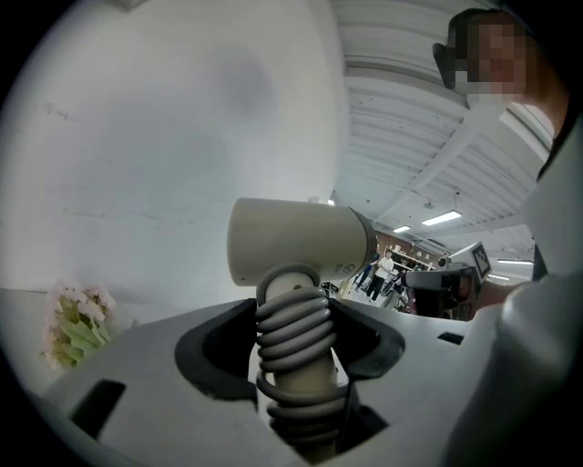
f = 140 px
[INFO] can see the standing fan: false
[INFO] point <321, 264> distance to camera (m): 0.091
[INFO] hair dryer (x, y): <291, 242>
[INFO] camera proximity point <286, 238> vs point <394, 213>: point <286, 238>
